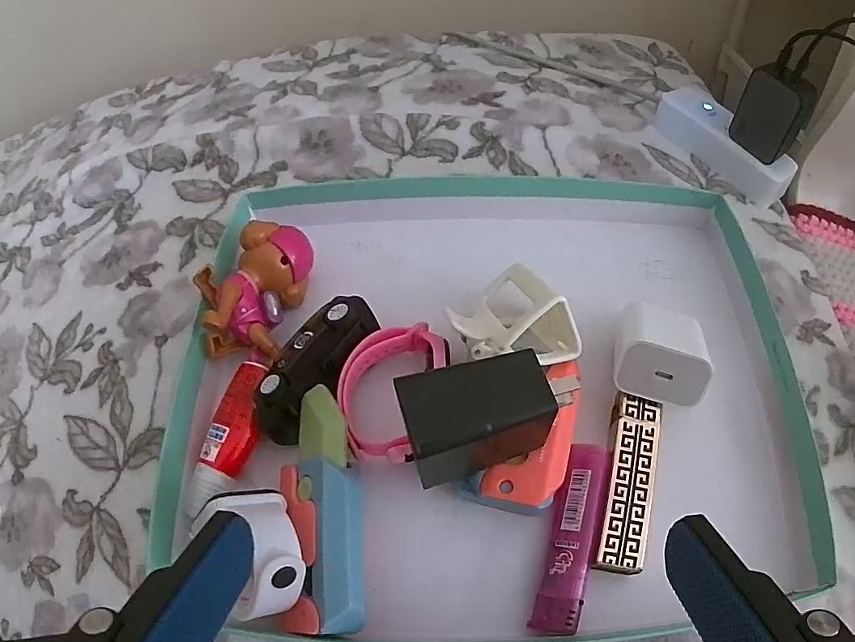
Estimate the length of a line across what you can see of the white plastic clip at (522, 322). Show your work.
Real size ~ 4.7 cm
Endpoints: (468, 352), (566, 300)
Apparent size = sqrt((566 - 468)**2 + (352 - 300)**2) = 111 px
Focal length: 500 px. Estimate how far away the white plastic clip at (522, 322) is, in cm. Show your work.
Depth = focal length * real size / apparent size = 500 * 4.7 / 111 = 21.2 cm
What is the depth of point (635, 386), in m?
0.21
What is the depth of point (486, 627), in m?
0.18
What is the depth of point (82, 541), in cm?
19.9
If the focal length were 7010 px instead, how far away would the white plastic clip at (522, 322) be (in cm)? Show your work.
Depth = focal length * real size / apparent size = 7010 * 4.7 / 111 = 296.8 cm
